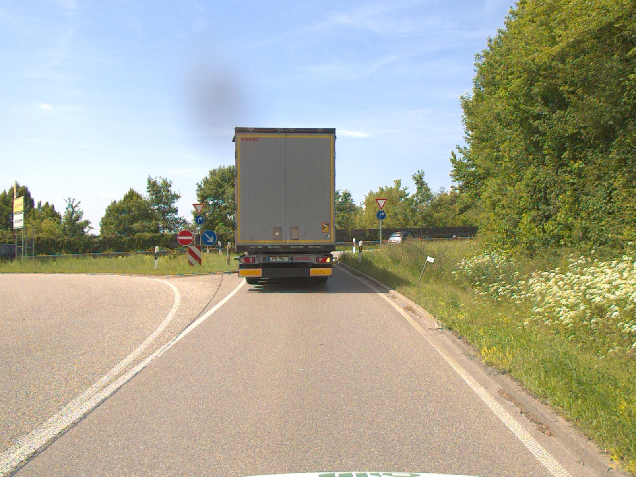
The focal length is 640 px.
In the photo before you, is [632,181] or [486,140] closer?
[632,181]

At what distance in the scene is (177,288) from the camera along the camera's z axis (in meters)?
18.2

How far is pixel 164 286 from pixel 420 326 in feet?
34.3

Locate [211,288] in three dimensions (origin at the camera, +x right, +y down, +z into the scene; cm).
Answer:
(-291, 131, 1763)

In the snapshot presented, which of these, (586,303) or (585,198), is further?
(585,198)

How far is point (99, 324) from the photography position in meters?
11.1

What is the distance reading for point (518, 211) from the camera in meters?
21.0

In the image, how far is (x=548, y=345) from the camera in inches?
314

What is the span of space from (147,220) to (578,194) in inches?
2226

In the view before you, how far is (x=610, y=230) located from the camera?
1362cm

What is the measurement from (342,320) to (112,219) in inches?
2556

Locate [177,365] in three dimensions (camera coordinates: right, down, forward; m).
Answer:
(-1.65, 1.43, 7.63)

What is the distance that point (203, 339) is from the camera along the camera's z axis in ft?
30.7

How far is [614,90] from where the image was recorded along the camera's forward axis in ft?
46.2

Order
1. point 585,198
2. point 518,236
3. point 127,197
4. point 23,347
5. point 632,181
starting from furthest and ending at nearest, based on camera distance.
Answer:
point 127,197 → point 518,236 → point 585,198 → point 632,181 → point 23,347

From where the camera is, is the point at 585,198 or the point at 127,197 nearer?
the point at 585,198

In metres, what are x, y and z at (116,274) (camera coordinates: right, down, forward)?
(-8.38, 1.43, 26.99)

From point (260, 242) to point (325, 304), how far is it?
2949 mm

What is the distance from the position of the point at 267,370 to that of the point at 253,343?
1652 millimetres

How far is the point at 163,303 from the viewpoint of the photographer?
14425mm

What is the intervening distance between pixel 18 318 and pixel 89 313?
50.2 inches

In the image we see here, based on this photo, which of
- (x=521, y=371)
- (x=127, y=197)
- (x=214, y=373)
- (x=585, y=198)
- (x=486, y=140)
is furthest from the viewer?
(x=127, y=197)

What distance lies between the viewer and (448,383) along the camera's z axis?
261 inches
